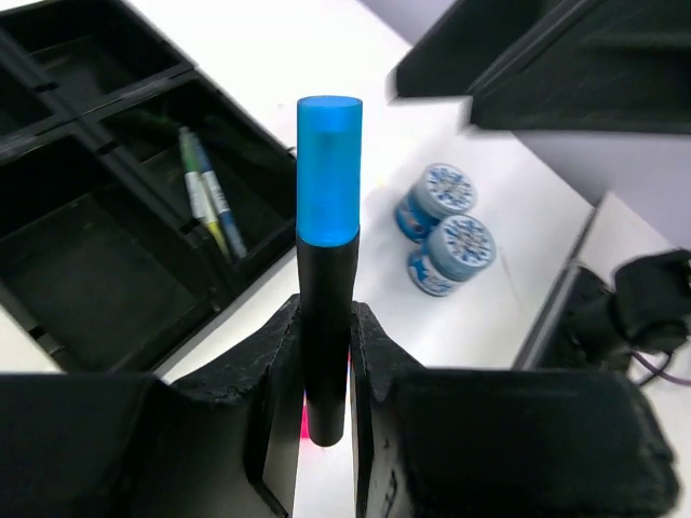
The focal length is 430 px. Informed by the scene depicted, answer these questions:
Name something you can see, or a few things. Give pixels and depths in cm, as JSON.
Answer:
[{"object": "blue cap", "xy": [329, 173], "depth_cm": 10.0}]

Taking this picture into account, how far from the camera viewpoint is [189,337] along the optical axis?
32.7cm

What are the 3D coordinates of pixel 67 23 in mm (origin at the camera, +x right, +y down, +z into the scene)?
(-283, -244, 428)

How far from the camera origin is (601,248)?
0.597 m

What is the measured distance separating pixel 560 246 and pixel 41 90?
0.604 meters

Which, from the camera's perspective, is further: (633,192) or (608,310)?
(633,192)

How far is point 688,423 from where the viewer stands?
51.5 centimetres

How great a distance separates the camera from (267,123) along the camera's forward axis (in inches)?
19.41

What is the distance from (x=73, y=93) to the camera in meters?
0.415

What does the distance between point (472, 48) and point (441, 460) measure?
7.15 inches

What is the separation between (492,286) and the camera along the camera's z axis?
50.3cm

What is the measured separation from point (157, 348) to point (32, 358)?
3.65 inches

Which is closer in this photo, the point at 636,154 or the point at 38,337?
the point at 38,337

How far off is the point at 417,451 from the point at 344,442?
0.023 m

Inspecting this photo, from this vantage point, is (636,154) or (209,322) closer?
(209,322)

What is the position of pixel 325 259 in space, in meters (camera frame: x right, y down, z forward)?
(-0.005, -0.001, 0.110)

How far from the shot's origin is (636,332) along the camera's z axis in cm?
41.1

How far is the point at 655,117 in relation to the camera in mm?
120
